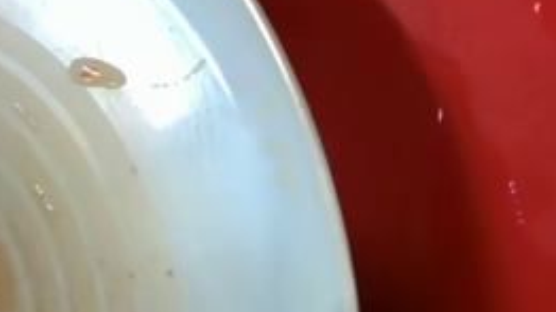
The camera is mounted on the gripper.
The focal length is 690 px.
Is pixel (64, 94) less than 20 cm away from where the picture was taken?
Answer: yes
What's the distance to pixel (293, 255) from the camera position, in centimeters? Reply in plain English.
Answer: Its depth is about 10.0 cm.
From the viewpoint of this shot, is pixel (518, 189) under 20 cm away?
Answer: yes
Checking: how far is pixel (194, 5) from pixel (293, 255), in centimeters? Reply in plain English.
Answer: Best guess: 3.9 cm.
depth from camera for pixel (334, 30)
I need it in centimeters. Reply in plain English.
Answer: About 10.1 cm from the camera.
